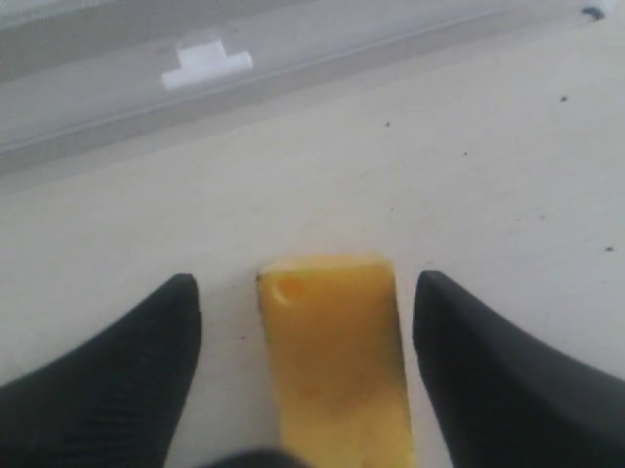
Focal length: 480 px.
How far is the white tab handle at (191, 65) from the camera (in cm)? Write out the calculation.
Physical size ~ 2.9 cm
Opposite edges: (162, 74), (246, 51)
Apparent size = sqrt((246 - 162)**2 + (74 - 51)**2) = 87 px
Depth = focal length * physical size / apparent size = 480 * 2.9 / 87 = 16.0 cm
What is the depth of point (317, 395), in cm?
11.2
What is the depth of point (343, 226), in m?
0.170
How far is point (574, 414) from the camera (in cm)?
6.4
